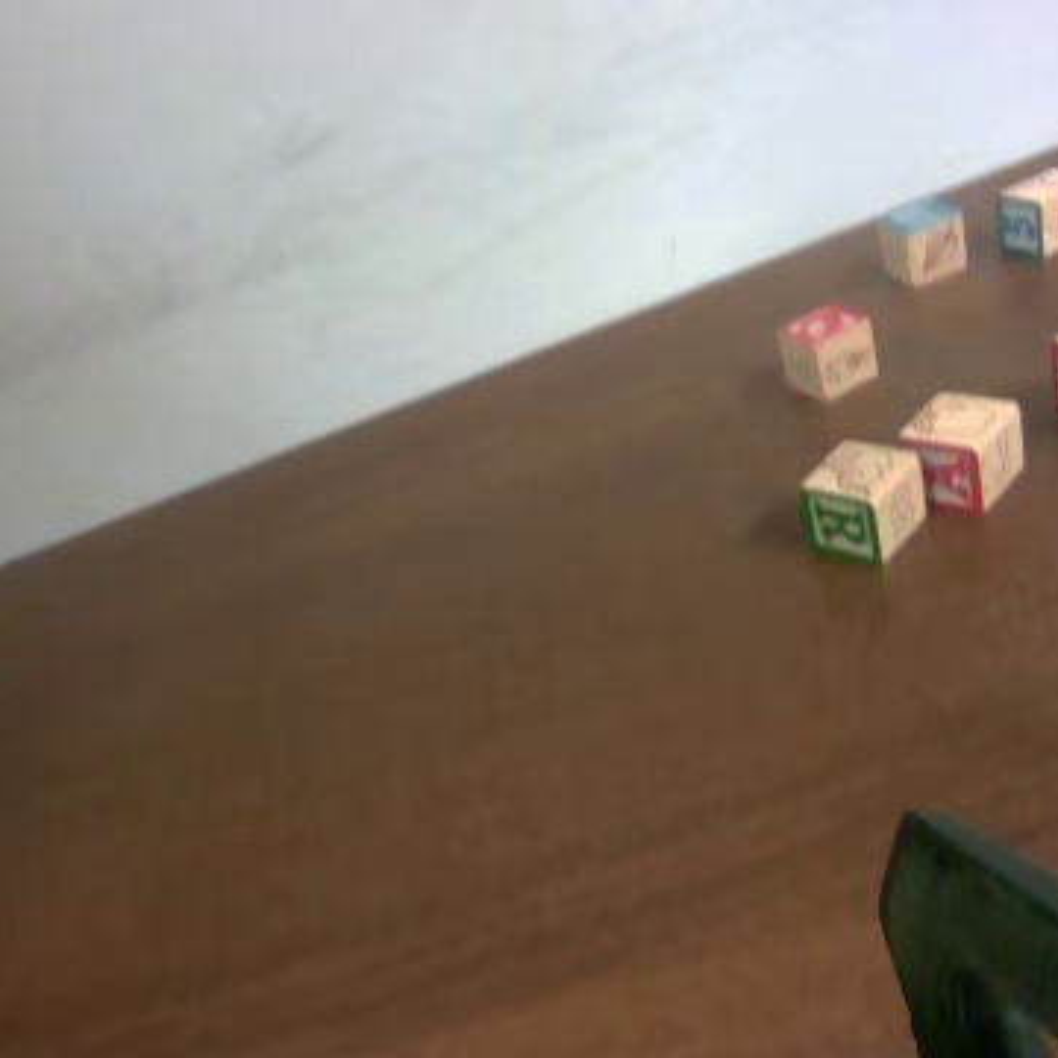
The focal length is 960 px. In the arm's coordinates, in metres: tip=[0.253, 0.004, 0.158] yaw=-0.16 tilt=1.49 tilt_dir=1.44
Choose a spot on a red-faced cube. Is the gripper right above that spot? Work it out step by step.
Red-faced cube: pixel (827, 354)
Spot straight below the gripper: below the picture
Error right in the picture: about 0.141 m
Error up in the picture: about 0.346 m
Picture right, in the arm's axes = (cos(yaw), sin(yaw)) = (cos(-0.16), sin(-0.16)) = (0.987, -0.159)
Picture up, in the arm's axes = (-sin(yaw), cos(yaw)) = (0.159, 0.987)
Move = error right * picture right + error up * picture up = 0.141 * (0.987, -0.159) + 0.346 * (0.159, 0.987) = (0.194, 0.319) m
New position = tip + move = (0.253, 0.004) + (0.194, 0.319) = (0.447, 0.323) m
Length of the move = sqrt(0.194^2 + 0.319^2) = 0.373 m
Lined up (within 0.02 m)? 0.373 >= 0.02, so no
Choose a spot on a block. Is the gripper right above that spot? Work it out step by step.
Block: pixel (959, 436)
Spot straight below the gripper: below the picture
Error right in the picture: about 0.152 m
Error up in the picture: about 0.243 m
Picture right, in the arm's axes = (cos(yaw), sin(yaw)) = (cos(-0.16), sin(-0.16)) = (0.987, -0.159)
Picture up, in the arm's axes = (-sin(yaw), cos(yaw)) = (0.159, 0.987)
Move = error right * picture right + error up * picture up = 0.152 * (0.987, -0.159) + 0.243 * (0.159, 0.987) = (0.189, 0.216) m
New position = tip + move = (0.253, 0.004) + (0.189, 0.216) = (0.442, 0.220) m
Length of the move = sqrt(0.189^2 + 0.216^2) = 0.287 m
Lined up (within 0.02 m)? 0.287 >= 0.02, so no
